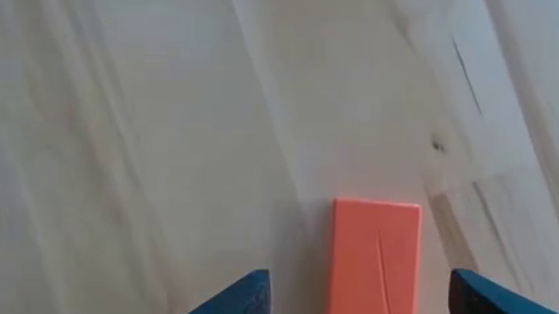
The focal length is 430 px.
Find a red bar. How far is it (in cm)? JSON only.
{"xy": [375, 292], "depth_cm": 13.5}
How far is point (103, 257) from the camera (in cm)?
14.6
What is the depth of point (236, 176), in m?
0.149
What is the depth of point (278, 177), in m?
0.150
